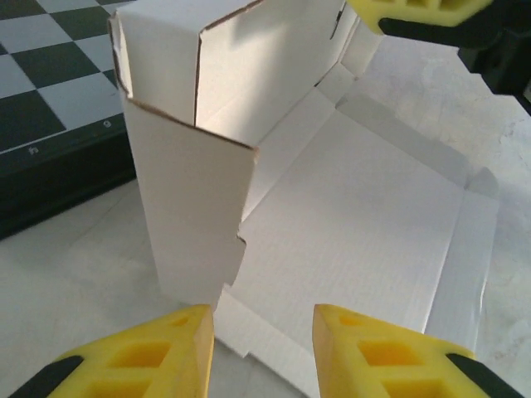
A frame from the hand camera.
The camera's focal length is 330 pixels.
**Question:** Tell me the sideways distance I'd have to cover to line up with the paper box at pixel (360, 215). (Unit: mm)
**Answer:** right 73

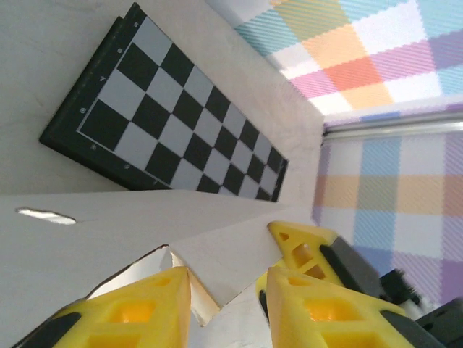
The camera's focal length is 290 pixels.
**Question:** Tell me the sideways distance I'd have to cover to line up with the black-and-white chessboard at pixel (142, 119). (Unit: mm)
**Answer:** left 97

